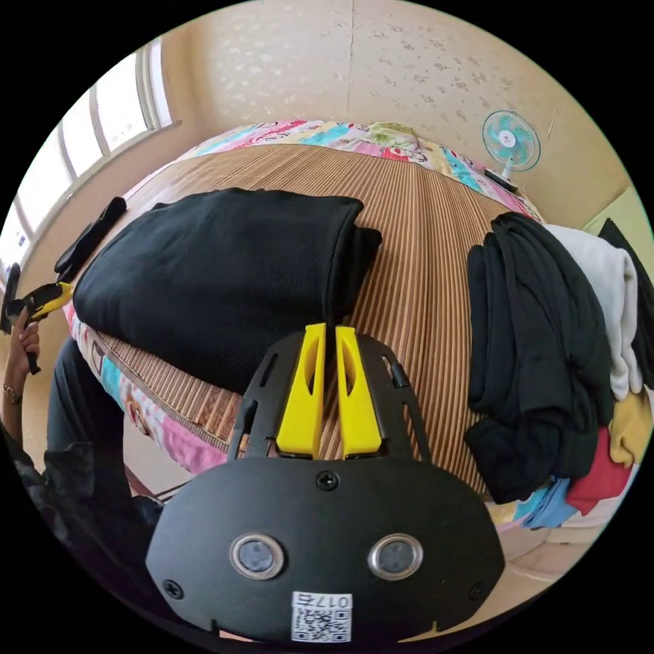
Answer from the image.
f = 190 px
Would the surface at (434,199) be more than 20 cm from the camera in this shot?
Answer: yes
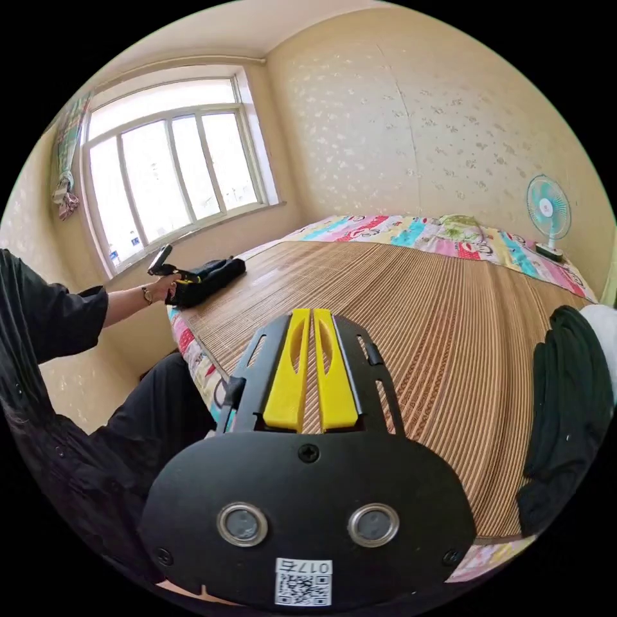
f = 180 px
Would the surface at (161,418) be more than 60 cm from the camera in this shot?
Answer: no
